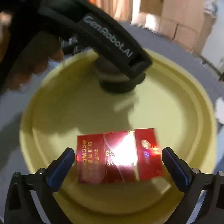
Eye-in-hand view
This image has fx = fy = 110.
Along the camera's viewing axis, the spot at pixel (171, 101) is 18.5 centimeters out.
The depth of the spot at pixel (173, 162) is 7.8 centimeters.
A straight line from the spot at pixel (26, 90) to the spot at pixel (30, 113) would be 19.0 centimeters long.
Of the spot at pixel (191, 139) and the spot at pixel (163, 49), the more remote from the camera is the spot at pixel (163, 49).
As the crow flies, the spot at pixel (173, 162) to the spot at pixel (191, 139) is 8.3 centimeters.
